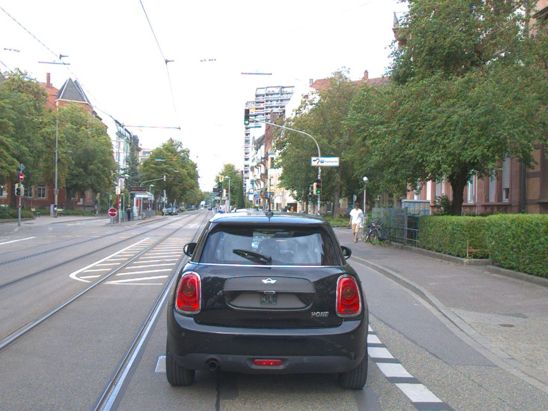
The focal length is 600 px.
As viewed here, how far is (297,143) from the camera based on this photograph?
52.9 m

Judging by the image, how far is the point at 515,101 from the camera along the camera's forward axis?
55.3 feet

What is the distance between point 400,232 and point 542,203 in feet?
16.8

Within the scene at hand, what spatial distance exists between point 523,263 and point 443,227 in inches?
201

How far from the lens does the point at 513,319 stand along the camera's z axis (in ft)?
28.2

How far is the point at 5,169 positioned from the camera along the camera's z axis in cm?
5098

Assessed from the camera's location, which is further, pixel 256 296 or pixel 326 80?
pixel 326 80

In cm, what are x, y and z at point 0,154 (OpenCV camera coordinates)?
(-2296, -407, 5057)

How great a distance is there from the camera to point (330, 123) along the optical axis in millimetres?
54676

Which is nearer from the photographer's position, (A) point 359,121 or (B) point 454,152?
(B) point 454,152

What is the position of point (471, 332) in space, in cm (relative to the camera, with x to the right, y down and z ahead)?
(254, 156, 781)

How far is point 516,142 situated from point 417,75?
4432 millimetres

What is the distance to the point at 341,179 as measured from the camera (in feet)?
181

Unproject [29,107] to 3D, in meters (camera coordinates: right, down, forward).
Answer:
(-24.73, -9.40, 60.97)

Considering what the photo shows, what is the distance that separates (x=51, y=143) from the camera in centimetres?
6924

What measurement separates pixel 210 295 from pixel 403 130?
47.6ft

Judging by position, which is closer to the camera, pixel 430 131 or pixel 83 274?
pixel 83 274

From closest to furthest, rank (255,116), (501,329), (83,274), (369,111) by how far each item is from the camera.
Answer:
(501,329), (83,274), (369,111), (255,116)

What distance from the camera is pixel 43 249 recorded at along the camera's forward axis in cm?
2044

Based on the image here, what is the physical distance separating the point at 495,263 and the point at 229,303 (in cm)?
1124

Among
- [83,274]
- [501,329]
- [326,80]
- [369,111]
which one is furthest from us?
[326,80]

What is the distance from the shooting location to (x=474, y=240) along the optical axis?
15.9m

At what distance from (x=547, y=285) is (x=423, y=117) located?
780 centimetres
